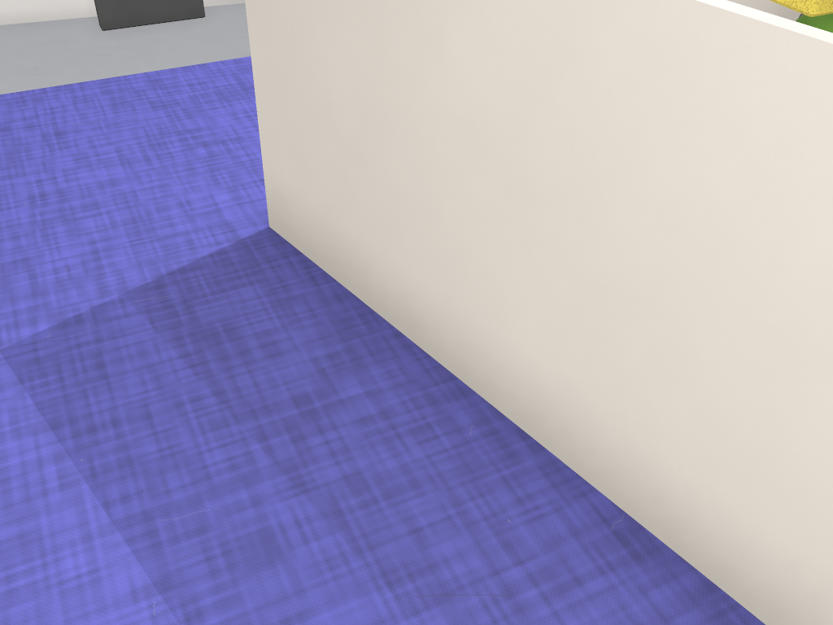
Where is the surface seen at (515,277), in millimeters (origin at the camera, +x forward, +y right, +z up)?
(282, 34, 12)

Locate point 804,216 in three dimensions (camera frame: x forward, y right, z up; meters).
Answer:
(0.191, 0.090, 0.022)

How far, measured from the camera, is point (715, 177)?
205 mm

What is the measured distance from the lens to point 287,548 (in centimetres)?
27.2

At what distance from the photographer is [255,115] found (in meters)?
0.523

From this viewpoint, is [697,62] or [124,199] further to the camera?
[124,199]

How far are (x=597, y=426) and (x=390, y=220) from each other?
4.57 inches

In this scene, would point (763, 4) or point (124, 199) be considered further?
point (763, 4)

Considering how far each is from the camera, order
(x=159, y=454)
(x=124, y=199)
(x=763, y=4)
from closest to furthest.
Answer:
(x=159, y=454) < (x=124, y=199) < (x=763, y=4)

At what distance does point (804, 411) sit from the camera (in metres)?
0.212

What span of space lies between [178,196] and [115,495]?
20.2 centimetres

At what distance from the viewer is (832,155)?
7.08 inches

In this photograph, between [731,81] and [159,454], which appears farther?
[159,454]

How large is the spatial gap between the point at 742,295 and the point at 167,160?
1.171 ft

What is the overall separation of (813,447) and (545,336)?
0.094 metres

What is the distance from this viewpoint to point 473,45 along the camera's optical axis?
25.4cm

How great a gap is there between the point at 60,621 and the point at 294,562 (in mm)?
72

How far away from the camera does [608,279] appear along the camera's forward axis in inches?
9.76

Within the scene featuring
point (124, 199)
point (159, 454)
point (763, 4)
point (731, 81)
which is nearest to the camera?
point (731, 81)

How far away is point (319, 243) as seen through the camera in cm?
38.7

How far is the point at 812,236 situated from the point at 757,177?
0.019 m

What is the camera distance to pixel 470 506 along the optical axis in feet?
0.941

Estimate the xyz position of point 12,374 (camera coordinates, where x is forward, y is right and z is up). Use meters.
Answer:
(0.333, -0.163, -0.025)
